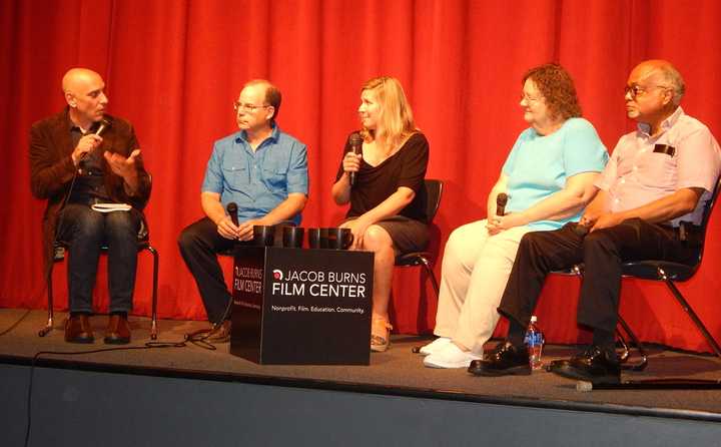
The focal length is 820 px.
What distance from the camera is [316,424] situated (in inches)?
98.5

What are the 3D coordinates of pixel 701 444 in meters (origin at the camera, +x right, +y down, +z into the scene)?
(0.89, 0.58, 2.15)

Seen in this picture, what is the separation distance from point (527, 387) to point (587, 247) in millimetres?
547

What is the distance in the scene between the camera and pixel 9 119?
205 inches

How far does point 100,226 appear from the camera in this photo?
3535 millimetres

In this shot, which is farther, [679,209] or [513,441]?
[679,209]

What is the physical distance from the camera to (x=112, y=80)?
16.5 feet

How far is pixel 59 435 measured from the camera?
2734mm

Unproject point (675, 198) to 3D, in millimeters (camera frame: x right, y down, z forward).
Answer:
(1112, -87, 2900)

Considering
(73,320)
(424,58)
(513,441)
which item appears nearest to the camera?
(513,441)

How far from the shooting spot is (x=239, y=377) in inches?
103

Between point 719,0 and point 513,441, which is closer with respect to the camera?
point 513,441

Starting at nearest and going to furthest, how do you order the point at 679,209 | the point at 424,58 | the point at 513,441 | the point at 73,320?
the point at 513,441, the point at 679,209, the point at 73,320, the point at 424,58

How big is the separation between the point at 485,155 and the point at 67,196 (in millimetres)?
2034

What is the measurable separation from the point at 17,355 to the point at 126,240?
2.59 feet

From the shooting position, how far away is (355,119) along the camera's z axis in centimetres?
451

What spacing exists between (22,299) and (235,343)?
2.44 meters

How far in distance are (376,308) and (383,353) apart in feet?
0.71

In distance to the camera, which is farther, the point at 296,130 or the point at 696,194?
the point at 296,130

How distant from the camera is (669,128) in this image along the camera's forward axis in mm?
3092

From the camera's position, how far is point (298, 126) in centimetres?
456

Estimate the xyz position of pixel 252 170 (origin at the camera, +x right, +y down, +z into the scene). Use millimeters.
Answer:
(-512, -250, 3906)

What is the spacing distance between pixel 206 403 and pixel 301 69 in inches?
95.2
